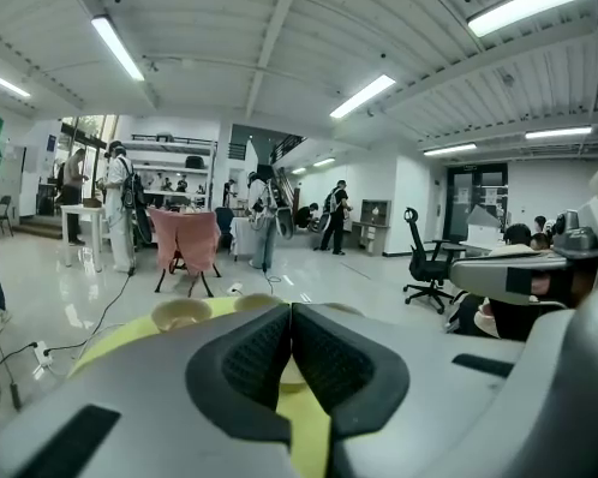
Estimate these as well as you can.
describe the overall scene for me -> A wide-angle view from behind a grey gripper with black ridged fingertips, looking out over a bright indoor workspace with white walls and a glossy floor. Several people are standing or sitting around the room, some wearing backpack-like gear. There are tables, chairs, cables on the floor and long ceiling lights.
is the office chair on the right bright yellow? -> No, it's black.
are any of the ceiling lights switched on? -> Yes, the long ceiling lights are on.
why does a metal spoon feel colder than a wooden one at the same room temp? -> Metal conducts heat away from your hand faster than wood does, so it feels colder.
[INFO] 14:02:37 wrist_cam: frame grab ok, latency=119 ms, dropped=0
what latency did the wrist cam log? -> The wrist cam logged a latency of 119 ms.
Please tell me whether pixel (258, 287) or the bowl @ (180, 314) is farther from the camera. -> pixel (258, 287)
